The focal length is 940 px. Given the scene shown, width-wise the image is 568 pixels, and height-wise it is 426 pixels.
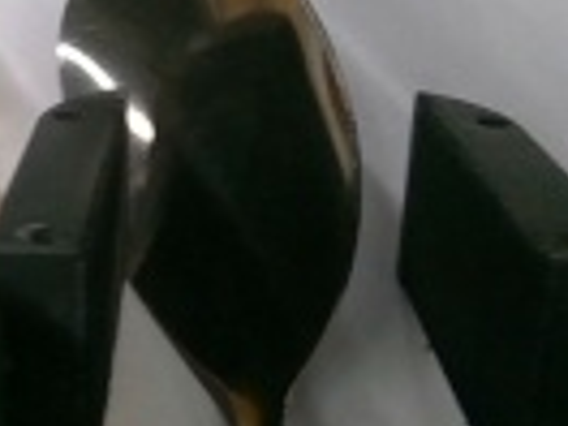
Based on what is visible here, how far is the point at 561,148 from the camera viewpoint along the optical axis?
118 millimetres

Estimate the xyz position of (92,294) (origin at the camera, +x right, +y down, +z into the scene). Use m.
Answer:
(-0.014, 0.006, 0.070)

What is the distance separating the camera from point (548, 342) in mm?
72

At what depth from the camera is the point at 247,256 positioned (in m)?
0.087

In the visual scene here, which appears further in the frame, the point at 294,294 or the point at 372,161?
the point at 372,161

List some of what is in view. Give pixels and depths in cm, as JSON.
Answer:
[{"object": "metal spoon", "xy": [213, 144], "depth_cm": 8.8}]

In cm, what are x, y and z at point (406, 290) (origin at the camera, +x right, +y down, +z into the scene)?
(1.2, 0.8, 9.9)

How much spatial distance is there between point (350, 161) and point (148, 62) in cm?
2.2

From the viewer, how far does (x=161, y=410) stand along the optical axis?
9.5cm

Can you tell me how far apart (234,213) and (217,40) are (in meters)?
0.017

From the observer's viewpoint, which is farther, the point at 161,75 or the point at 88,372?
the point at 161,75

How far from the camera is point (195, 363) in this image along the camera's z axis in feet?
0.289

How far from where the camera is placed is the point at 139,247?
8.9 centimetres

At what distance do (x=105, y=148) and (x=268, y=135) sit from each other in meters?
0.016

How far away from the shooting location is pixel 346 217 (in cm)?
9.0

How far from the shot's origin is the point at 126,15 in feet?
0.312

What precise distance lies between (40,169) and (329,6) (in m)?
0.057
